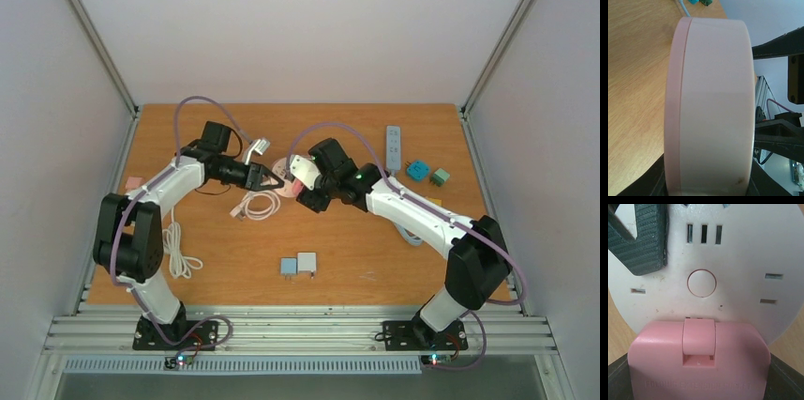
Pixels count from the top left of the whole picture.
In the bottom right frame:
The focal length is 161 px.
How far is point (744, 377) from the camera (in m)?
0.070
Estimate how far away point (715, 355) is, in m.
0.068
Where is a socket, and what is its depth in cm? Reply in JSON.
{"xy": [731, 264], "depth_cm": 7.2}
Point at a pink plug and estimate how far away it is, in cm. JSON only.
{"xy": [699, 367], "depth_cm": 6.9}
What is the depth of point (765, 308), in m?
0.078
